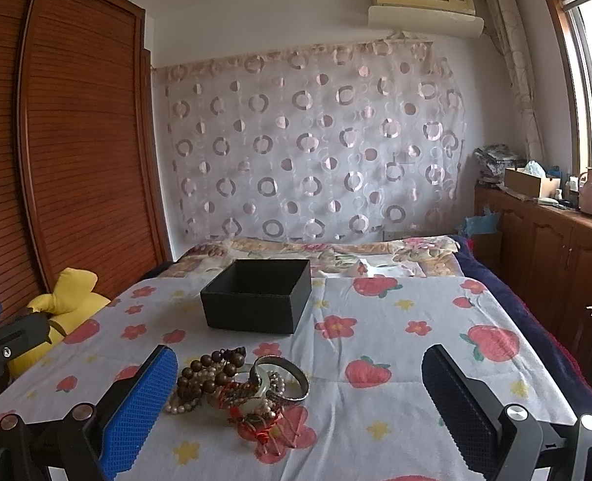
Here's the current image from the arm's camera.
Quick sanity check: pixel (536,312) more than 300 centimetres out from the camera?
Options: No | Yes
No
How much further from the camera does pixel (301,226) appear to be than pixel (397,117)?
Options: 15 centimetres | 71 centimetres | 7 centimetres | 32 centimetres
32 centimetres
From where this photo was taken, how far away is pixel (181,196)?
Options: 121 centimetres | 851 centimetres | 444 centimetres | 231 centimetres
231 centimetres
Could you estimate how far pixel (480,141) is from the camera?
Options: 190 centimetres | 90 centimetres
190 centimetres
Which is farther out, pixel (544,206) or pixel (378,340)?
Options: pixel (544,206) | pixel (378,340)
pixel (544,206)
